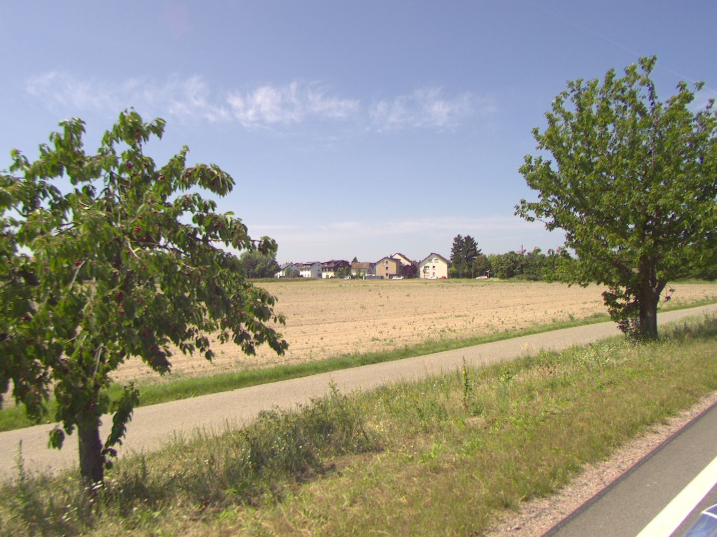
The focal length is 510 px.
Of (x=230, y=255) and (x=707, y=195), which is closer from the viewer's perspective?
(x=230, y=255)

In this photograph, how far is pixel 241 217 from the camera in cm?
550

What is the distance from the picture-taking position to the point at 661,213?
15.9 meters

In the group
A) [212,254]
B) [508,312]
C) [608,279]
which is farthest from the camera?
[508,312]

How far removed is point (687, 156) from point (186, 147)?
1240 centimetres

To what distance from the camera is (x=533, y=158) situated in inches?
602

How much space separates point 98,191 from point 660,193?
13.7 meters

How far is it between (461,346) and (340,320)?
10.3m

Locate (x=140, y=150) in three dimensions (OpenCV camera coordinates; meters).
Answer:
(-1.93, -1.00, 4.30)

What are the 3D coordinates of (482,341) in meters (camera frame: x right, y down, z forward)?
(4.61, 2.64, 19.54)

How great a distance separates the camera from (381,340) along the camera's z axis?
20282 millimetres

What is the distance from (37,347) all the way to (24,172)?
5.35 ft

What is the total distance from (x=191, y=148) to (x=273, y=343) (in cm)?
1415

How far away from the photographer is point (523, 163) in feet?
51.2

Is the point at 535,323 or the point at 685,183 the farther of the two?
the point at 535,323

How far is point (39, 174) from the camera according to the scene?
4961 millimetres

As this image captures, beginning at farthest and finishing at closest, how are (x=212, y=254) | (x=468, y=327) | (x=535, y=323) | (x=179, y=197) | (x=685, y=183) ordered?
(x=535, y=323), (x=468, y=327), (x=685, y=183), (x=179, y=197), (x=212, y=254)

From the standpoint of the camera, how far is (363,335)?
2156 centimetres

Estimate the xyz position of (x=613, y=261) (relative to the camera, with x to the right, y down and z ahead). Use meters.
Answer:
(7.43, -0.20, 15.59)

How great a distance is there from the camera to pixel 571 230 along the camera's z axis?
51.4 ft

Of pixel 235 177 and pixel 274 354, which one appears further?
pixel 274 354

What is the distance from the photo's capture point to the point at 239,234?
210 inches

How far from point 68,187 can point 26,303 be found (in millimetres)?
1336
